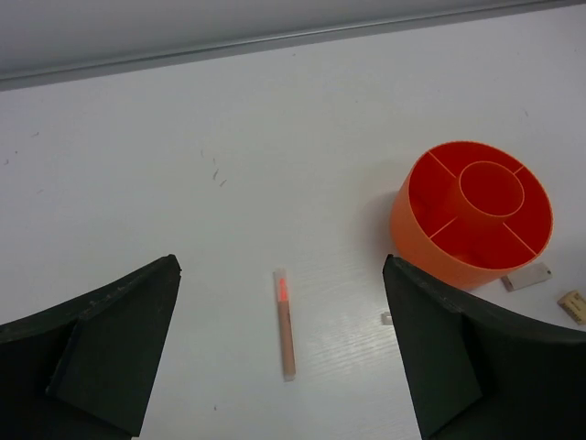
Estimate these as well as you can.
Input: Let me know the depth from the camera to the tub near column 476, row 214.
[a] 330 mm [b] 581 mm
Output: [a]
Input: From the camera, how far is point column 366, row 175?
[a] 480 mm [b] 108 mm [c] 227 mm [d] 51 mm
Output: [a]
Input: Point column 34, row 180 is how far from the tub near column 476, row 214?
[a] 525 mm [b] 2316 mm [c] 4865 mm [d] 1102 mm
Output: [a]
